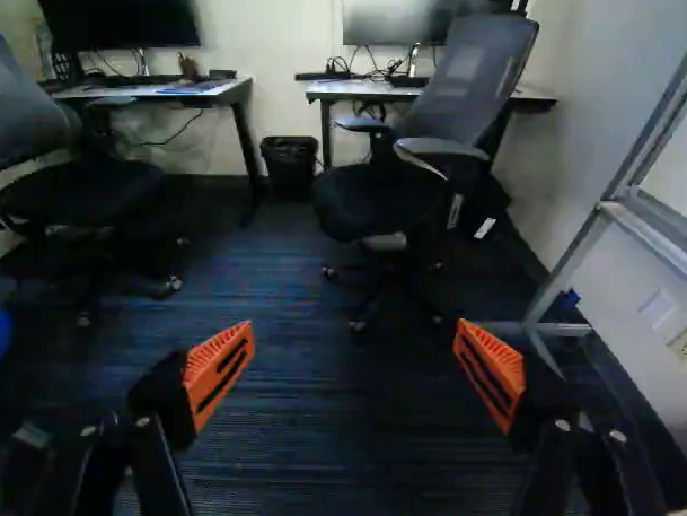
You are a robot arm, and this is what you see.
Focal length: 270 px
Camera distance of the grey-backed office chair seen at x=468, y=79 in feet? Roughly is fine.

3 ft

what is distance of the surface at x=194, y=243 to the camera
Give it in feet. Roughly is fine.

5 ft

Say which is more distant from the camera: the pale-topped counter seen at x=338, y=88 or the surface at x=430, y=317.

the pale-topped counter seen at x=338, y=88

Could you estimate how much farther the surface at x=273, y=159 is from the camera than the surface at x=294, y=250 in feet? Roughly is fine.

1 ft

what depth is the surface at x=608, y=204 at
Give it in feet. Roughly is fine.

2 ft

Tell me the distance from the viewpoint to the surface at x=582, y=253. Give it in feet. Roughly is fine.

3 ft

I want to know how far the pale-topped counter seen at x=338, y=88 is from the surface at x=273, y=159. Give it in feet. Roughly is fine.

2 ft

